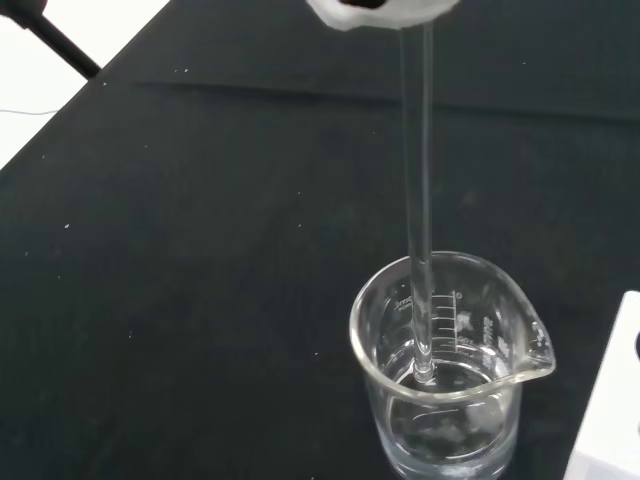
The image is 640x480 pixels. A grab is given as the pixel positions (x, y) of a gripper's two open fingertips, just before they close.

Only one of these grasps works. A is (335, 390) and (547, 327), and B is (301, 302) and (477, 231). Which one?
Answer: A

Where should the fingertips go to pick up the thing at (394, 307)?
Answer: [[338, 362], [566, 355]]

